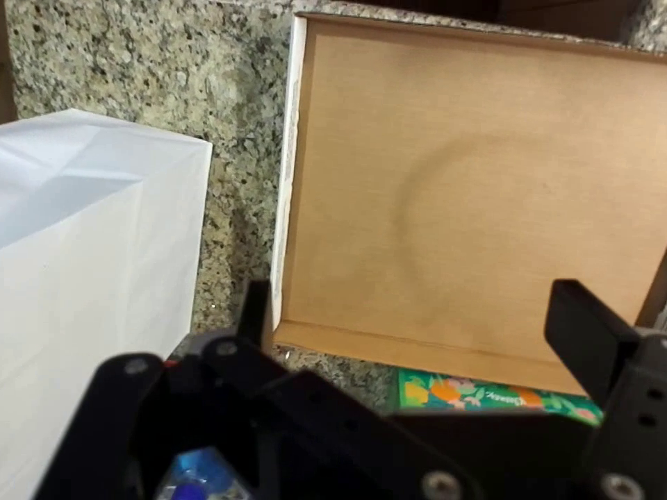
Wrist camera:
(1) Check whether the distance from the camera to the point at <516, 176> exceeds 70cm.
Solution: Nope.
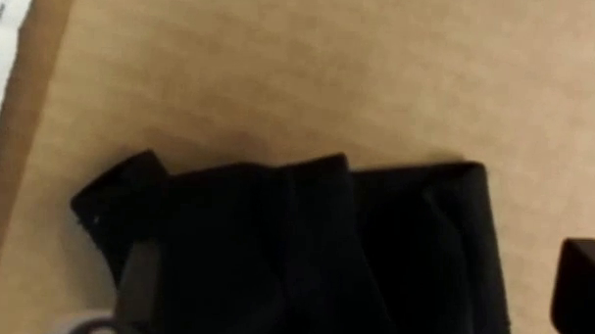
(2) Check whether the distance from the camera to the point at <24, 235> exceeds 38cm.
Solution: Nope.
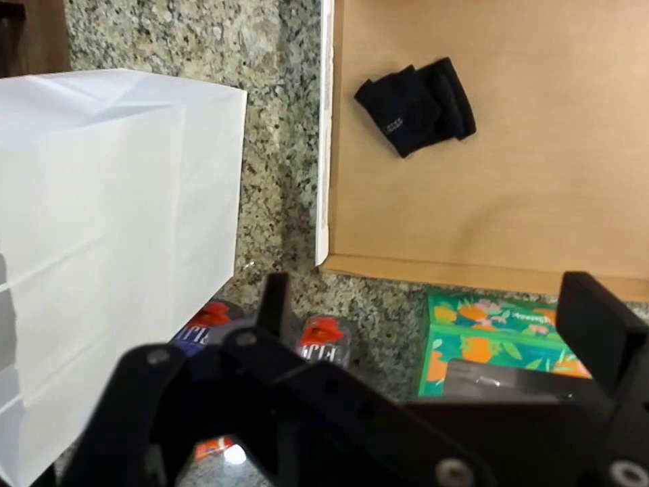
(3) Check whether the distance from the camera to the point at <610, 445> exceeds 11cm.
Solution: Nope.
